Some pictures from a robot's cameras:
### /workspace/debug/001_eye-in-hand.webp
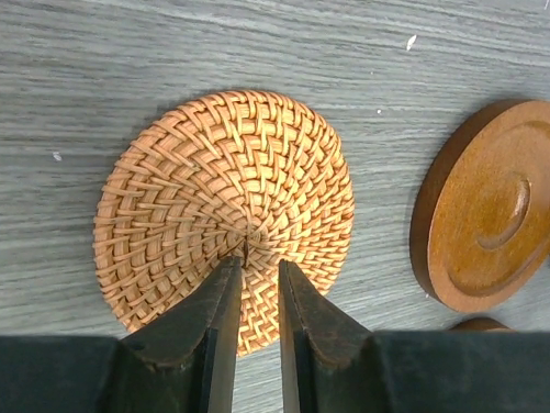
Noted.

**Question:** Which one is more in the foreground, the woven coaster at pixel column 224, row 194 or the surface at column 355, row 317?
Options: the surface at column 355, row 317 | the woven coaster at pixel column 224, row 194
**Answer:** the woven coaster at pixel column 224, row 194

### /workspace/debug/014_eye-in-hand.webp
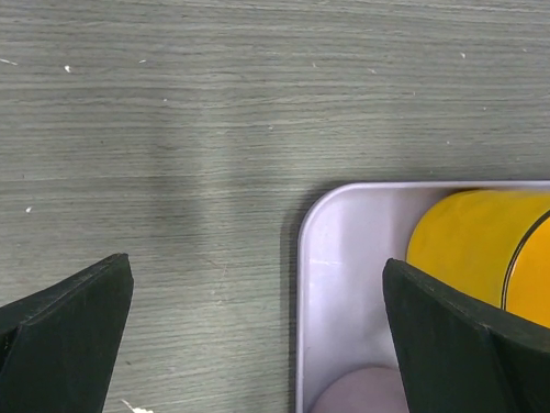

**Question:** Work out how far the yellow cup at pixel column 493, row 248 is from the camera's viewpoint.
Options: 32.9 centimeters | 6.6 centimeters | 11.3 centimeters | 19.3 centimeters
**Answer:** 19.3 centimeters

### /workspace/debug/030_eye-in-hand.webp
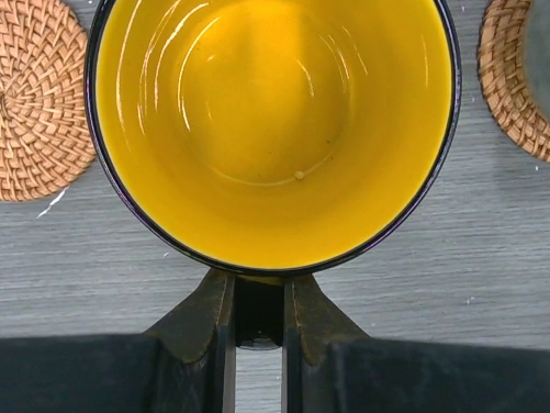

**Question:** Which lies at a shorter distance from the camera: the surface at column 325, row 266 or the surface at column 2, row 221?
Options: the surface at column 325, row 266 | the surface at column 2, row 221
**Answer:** the surface at column 325, row 266

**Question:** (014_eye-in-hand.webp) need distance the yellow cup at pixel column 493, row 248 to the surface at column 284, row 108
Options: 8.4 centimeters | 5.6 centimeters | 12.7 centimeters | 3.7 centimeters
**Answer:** 12.7 centimeters

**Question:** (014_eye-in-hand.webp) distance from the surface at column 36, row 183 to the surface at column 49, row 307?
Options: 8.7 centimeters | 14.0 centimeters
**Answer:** 14.0 centimeters

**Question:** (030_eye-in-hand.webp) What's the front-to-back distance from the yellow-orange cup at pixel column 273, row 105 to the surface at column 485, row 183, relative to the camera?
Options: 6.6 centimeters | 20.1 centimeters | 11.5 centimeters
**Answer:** 6.6 centimeters

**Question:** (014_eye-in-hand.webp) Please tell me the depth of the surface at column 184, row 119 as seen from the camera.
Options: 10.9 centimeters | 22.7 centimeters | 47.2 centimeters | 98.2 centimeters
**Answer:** 22.7 centimeters

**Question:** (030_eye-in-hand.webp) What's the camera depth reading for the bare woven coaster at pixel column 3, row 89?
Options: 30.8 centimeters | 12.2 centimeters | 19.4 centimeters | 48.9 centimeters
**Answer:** 19.4 centimeters

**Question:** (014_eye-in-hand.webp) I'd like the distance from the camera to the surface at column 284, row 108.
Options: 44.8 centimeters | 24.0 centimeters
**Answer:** 24.0 centimeters

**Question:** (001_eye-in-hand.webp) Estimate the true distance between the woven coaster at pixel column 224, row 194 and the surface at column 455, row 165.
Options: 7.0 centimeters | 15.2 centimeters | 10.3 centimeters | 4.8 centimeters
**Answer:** 10.3 centimeters

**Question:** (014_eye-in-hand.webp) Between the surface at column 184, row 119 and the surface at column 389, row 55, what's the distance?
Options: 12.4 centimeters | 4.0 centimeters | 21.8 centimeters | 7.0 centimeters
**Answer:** 12.4 centimeters

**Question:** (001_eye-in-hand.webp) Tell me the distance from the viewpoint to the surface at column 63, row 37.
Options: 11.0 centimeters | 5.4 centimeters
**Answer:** 11.0 centimeters

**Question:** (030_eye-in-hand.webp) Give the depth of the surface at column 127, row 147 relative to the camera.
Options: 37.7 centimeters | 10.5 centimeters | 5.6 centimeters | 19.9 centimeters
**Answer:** 10.5 centimeters

